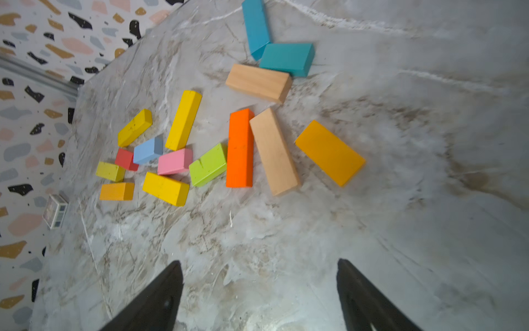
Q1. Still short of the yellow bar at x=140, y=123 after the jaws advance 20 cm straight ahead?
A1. Yep

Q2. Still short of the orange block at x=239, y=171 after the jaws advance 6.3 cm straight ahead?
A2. Yep

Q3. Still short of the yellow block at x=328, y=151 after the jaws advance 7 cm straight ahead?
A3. Yep

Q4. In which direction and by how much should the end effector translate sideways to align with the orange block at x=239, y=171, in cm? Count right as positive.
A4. -2.6

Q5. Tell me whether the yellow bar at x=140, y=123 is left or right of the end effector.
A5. left

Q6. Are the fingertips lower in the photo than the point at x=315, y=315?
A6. Nope

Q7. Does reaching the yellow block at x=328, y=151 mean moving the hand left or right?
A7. right

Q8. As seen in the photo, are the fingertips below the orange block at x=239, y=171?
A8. Yep

